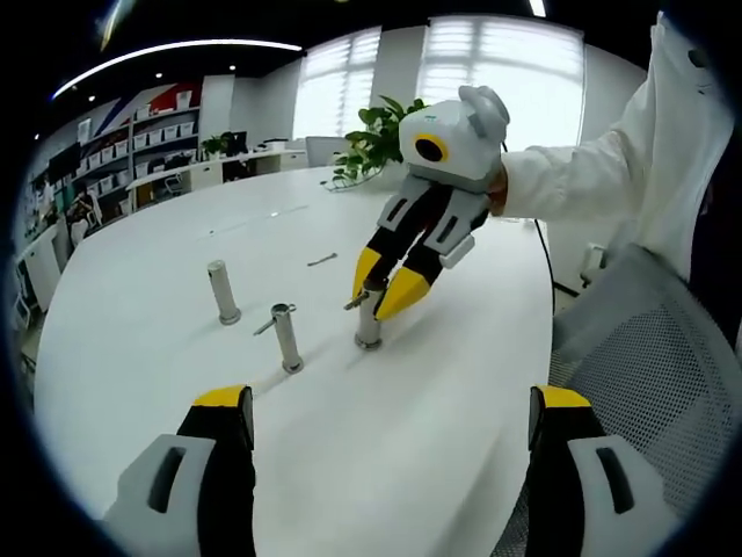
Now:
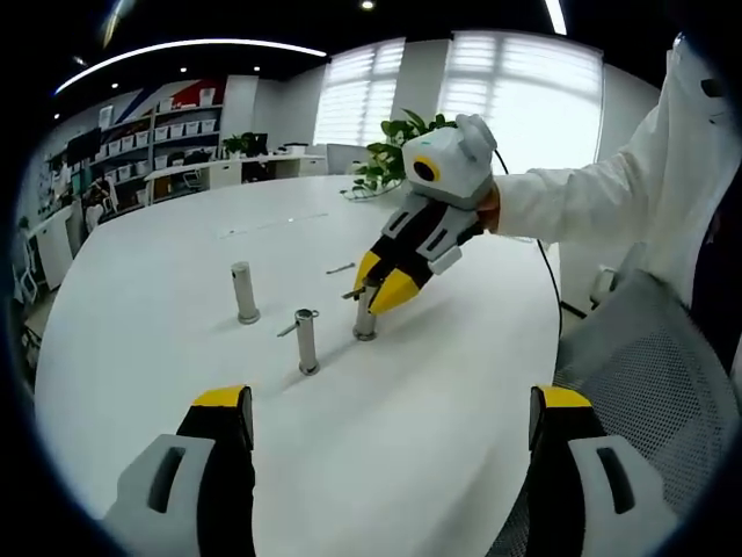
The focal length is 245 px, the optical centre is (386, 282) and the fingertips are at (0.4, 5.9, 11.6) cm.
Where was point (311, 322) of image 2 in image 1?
[288, 316]
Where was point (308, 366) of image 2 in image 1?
[292, 363]
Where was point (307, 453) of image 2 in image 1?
[298, 455]
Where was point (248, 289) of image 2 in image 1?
[225, 288]
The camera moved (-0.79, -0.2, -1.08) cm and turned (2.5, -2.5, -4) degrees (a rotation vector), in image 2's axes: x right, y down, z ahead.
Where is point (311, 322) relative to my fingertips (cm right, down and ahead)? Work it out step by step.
Same point in image 1: (288, 316)
Lens distortion: too large to triangulate
Depth ≈ 17.7 cm
Right of the camera ≈ -5.6 cm
Down from the camera ≈ 2.9 cm
Offset = (right, down, depth) - fingertips = (-5.6, 2.9, 17.7) - (0.4, 5.9, 11.6) = (-6.0, -3.0, 6.1) cm
Between the fingers? no
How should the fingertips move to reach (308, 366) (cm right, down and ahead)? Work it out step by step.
Same point in image 1: (292, 363)
Lens distortion: too large to triangulate
Depth ≈ 19.7 cm
Right of the camera ≈ -6.7 cm
Down from the camera ≈ 7.2 cm
Offset = (right, down, depth) - fingertips = (-6.7, 7.2, 19.7) - (0.4, 5.9, 11.6) = (-7.1, 1.3, 8.1) cm
Between the fingers? no
